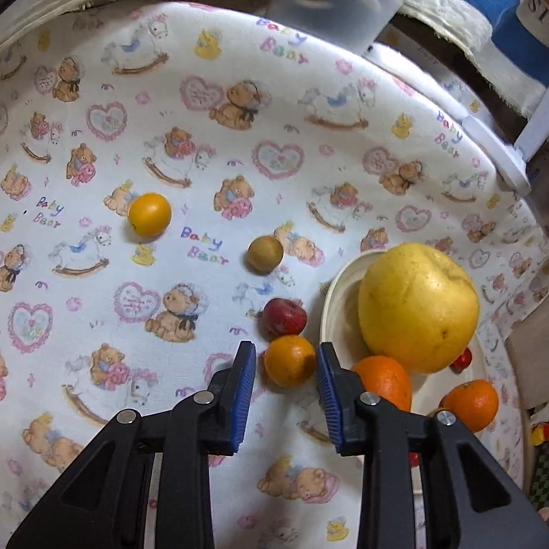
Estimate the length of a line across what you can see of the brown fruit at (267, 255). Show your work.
True size ≈ 2.3 cm
Edge pixels: (249, 245), (280, 262)
Apparent size = √((280 - 249)² + (262 - 245)²) = 35 px
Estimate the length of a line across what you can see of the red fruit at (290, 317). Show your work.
True size ≈ 2.6 cm
Edge pixels: (262, 317), (307, 317)
Apparent size = 307 - 262 = 45 px
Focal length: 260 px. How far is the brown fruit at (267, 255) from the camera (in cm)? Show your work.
Depth = focal length · true size / apparent size = 260 · 2.3 / 35 = 17.1 cm
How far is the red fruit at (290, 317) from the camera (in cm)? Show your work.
Depth = focal length · true size / apparent size = 260 · 2.6 / 45 = 15.0 cm
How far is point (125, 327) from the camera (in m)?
0.124
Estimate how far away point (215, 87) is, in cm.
12.0
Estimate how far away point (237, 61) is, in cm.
10.6
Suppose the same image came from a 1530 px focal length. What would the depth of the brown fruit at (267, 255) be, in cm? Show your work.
Depth = focal length · true size / apparent size = 1530 · 2.3 / 35 = 100.5 cm
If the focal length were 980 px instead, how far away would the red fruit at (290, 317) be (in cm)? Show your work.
Depth = focal length · true size / apparent size = 980 · 2.6 / 45 = 56.6 cm
